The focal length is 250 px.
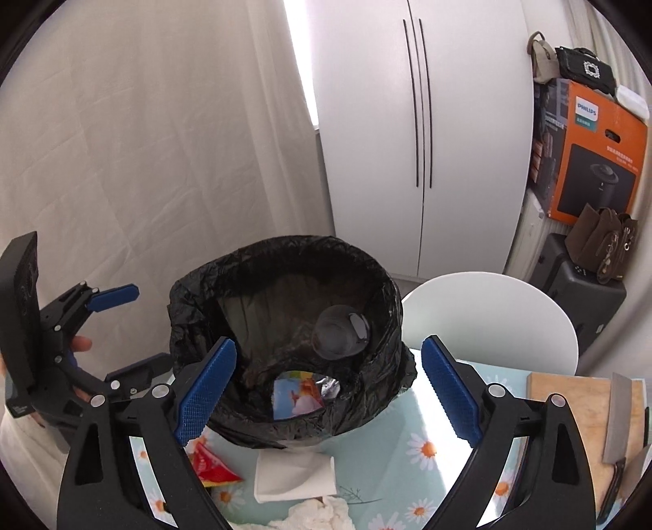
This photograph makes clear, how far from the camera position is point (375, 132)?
983mm

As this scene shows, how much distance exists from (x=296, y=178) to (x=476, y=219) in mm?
856

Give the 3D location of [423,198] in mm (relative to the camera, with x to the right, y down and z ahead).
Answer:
(466, -347, 1095)

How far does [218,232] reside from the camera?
2.310ft

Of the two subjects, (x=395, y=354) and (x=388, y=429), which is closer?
(x=395, y=354)

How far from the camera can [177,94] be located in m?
0.44

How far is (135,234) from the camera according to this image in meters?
0.46

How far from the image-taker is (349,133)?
1033 mm

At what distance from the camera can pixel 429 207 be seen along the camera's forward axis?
3.634 ft

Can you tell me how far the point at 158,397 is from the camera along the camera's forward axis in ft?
0.21

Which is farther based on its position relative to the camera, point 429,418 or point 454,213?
point 454,213

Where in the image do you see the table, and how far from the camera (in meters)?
(424, 424), 0.277 meters

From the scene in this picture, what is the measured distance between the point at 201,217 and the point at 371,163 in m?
0.81

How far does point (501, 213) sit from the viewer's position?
94.0 cm

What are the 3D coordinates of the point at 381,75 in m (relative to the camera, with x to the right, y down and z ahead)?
(0.231, -0.813, 0.788)

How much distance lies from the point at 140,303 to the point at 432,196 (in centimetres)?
119.3

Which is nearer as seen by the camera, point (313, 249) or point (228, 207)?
point (313, 249)

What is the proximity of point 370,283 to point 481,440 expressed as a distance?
0.756 feet
